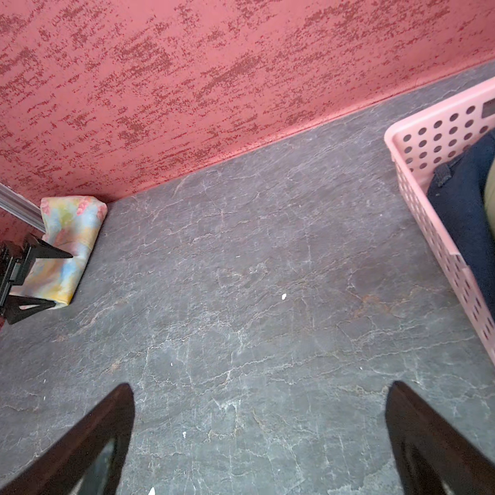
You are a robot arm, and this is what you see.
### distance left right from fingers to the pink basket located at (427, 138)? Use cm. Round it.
Just about 18cm right.

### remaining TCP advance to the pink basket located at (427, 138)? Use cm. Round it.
24cm ahead.

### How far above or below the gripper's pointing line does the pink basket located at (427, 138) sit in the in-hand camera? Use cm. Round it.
Moving 5cm up aligns it.

